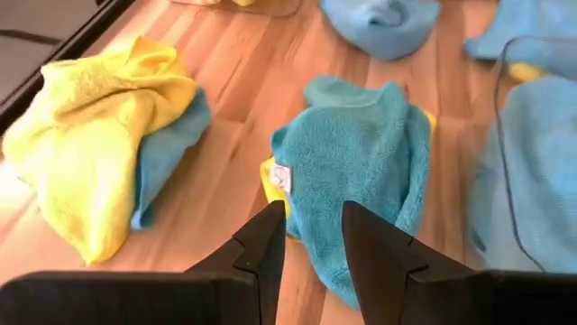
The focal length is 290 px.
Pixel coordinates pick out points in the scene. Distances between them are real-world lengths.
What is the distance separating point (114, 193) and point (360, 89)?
276 mm

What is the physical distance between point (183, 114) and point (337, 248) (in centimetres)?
20.9

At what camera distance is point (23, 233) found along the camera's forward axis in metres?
0.281

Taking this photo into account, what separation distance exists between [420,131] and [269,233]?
0.218m

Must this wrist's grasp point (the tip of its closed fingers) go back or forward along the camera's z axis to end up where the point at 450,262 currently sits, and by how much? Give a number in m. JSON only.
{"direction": "back", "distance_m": 0.047}

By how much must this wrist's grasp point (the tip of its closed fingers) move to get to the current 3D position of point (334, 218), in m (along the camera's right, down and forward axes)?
(0.026, 0.024, 0.130)

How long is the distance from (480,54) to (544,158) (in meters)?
0.229

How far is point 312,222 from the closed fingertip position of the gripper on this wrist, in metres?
0.135

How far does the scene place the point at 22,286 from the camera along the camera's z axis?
35 mm

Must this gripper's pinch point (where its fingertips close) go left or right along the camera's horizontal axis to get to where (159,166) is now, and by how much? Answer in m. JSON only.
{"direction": "left", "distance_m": 0.128}

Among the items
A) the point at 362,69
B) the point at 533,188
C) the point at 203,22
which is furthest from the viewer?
the point at 203,22

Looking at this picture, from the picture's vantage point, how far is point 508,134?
0.771 ft

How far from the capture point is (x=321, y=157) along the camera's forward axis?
251 millimetres

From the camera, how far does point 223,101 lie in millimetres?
370

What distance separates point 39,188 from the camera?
26.1cm

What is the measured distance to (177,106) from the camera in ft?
0.968

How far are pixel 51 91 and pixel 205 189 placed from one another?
16.0 cm

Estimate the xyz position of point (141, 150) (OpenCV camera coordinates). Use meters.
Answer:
(-0.133, -0.014, 0.260)

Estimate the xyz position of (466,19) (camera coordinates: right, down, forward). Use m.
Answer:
(0.277, -0.229, 0.454)

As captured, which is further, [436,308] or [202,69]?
[202,69]

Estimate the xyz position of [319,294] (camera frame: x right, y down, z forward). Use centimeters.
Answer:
(2.5, 11.1, 25.0)

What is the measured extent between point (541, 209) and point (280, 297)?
204mm

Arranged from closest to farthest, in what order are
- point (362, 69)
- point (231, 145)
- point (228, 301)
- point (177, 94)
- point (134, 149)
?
point (228, 301) < point (134, 149) < point (177, 94) < point (231, 145) < point (362, 69)

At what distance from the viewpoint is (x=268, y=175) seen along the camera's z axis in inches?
11.86

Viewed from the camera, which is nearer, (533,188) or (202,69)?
(533,188)

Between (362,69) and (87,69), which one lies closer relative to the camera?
(87,69)

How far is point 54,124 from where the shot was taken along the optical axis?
25.9 cm
